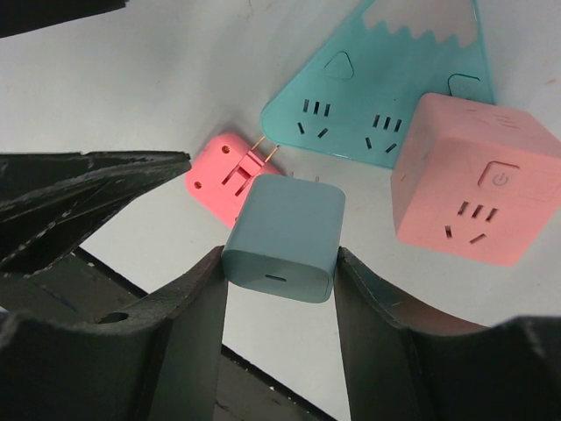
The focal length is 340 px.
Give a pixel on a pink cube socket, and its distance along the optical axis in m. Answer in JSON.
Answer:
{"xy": [478, 180], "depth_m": 0.144}

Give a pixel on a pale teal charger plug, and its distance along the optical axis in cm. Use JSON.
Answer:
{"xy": [285, 237], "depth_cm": 12.6}

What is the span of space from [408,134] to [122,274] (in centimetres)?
27.5

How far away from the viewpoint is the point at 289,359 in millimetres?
322

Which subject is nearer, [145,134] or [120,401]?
[120,401]

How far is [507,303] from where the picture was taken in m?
0.262

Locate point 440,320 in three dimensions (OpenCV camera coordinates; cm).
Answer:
(3.2, 2.2, 6.9)

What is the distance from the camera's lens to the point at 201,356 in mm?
93

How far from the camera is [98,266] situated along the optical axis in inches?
12.59

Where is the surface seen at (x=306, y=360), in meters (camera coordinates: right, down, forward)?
(0.020, 0.137, 0.319)

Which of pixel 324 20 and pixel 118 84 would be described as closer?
pixel 324 20

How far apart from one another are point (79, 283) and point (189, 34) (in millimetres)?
251

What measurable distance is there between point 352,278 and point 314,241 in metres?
0.027

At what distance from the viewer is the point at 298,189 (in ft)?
0.466

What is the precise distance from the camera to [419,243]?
0.553ft

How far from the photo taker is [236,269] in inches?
5.14

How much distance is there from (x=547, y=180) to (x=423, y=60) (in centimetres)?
8.4

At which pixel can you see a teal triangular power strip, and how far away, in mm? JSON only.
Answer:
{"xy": [394, 79], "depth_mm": 184}

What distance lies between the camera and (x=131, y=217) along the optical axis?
0.294 meters

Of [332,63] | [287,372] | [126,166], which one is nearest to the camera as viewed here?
[126,166]
